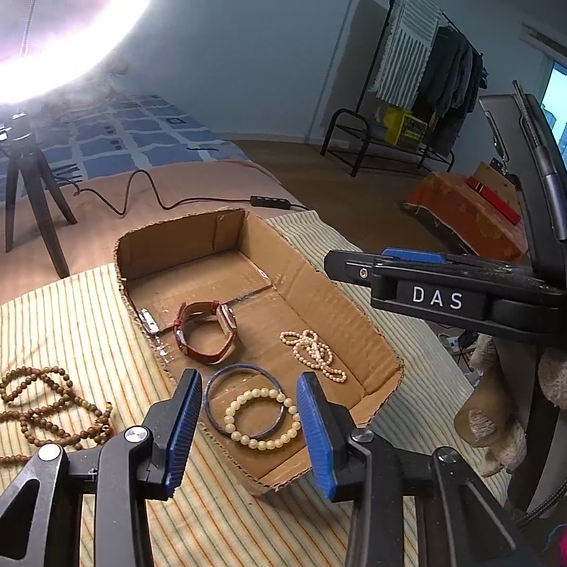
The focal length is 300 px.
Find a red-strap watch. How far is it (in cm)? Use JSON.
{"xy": [212, 309], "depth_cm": 28.7}
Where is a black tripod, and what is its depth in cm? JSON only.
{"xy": [25, 157], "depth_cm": 22.6}
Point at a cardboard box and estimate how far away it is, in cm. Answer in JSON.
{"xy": [228, 257], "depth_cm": 36.4}
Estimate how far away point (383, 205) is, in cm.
144.6
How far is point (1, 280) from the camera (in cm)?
28.1
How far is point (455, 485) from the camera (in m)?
0.050
